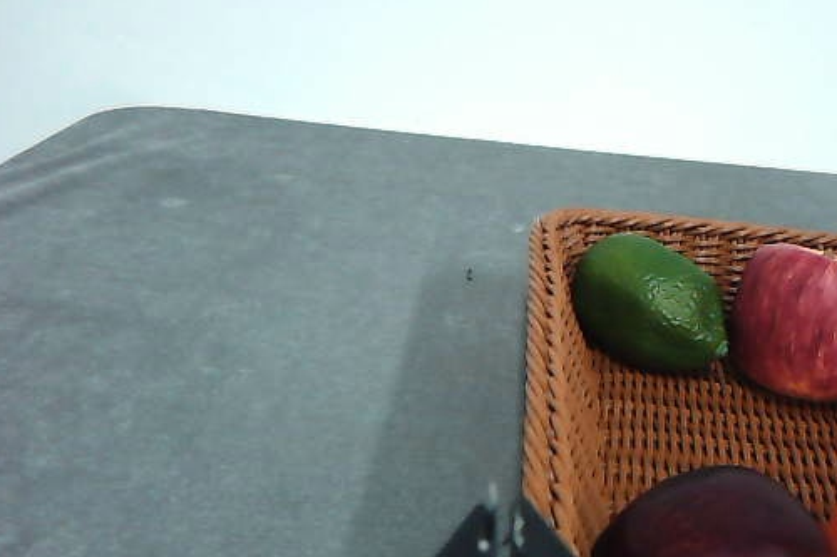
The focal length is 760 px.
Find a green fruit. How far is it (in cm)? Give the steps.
Position in the image: (647, 305)
Opposite edges: (576, 269), (727, 345)
Size in the image = √((727 - 576)² + (345 - 269)²) = 169 px
Physical size ≈ 8.1 cm
Distance from the camera = focal length · physical size / size in the image = 760 · 8.1 / 169 = 36.4 cm
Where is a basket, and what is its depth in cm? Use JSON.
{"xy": [610, 430], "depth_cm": 33.2}
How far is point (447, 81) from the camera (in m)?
0.691
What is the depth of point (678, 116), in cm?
70.5
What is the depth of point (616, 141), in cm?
71.8
